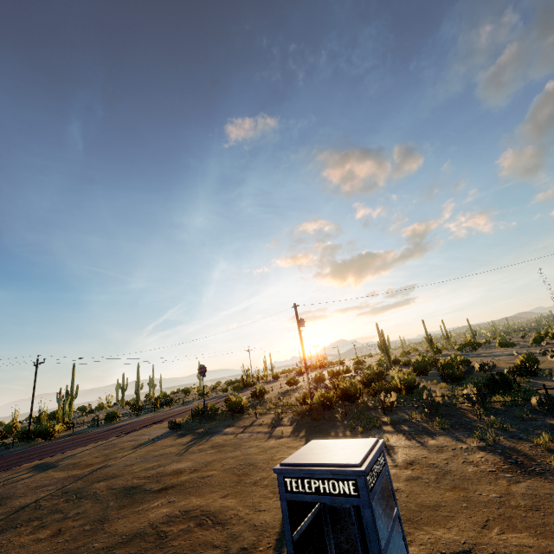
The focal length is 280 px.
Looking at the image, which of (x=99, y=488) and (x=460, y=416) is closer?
(x=99, y=488)

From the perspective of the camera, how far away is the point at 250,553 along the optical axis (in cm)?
607

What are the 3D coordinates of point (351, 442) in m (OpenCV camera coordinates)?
(0.93, 2.07, 3.45)

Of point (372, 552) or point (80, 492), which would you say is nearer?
point (372, 552)

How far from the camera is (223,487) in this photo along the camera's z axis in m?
9.76

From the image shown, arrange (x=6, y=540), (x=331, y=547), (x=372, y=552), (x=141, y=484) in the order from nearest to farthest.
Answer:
1. (x=372, y=552)
2. (x=331, y=547)
3. (x=6, y=540)
4. (x=141, y=484)

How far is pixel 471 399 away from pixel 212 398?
40608 mm

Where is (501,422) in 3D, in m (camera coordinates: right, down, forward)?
(9.80, 6.36, 12.09)

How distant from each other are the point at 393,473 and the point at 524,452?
4180 mm

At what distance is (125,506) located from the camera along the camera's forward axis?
9.49m

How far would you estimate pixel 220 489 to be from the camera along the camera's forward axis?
9656mm

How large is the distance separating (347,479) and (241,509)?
731 cm

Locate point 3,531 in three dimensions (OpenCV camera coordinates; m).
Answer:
(-8.94, 8.32, 9.07)

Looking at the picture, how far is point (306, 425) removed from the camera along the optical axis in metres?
17.2

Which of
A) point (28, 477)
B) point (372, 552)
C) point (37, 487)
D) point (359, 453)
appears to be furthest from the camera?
point (28, 477)

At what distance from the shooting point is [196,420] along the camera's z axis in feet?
83.8

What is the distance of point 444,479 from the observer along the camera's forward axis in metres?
7.97

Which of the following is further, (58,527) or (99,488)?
(99,488)

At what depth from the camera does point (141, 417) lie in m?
35.2

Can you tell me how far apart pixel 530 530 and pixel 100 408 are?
241 feet

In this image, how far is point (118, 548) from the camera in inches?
278

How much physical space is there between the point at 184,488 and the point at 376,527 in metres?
10.3

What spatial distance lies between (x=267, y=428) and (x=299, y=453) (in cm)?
1630
